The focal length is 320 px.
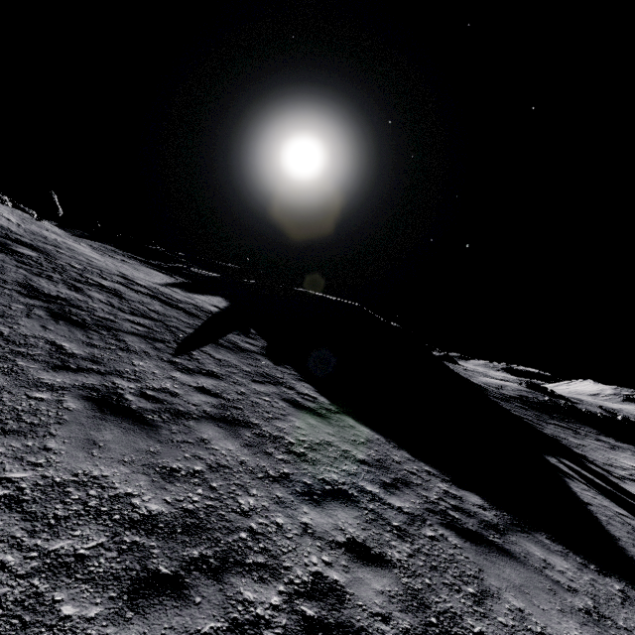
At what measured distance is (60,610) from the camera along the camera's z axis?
217cm

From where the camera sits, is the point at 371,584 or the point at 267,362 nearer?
the point at 371,584

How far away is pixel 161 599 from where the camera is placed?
248 cm

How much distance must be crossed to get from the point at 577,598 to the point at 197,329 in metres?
11.0

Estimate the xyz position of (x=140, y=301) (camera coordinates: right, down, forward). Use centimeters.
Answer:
(-676, -63, 1212)

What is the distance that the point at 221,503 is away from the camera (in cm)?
370

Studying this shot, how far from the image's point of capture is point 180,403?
18.5 ft

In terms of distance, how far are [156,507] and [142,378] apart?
3.25 metres

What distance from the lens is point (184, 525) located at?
3.22 meters

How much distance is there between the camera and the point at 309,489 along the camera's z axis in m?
4.63

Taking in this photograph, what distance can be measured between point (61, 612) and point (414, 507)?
4723 mm

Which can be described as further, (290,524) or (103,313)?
(103,313)

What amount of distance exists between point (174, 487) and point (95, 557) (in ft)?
3.51

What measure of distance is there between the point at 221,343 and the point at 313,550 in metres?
8.02

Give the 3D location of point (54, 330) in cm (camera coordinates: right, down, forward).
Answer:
(-541, 28, 652)

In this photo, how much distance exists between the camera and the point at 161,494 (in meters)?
3.48

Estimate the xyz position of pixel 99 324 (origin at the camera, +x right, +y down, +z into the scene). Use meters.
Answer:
(-5.42, 0.19, 7.89)

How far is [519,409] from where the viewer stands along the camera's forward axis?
28.0 metres

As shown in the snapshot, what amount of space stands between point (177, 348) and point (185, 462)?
16.0 feet

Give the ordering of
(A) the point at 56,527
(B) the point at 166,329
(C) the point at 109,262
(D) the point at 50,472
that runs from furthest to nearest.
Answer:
(C) the point at 109,262 → (B) the point at 166,329 → (D) the point at 50,472 → (A) the point at 56,527

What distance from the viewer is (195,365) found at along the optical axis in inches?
306

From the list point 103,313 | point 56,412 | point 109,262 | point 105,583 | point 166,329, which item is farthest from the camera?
point 109,262

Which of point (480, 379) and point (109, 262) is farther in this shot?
point (480, 379)
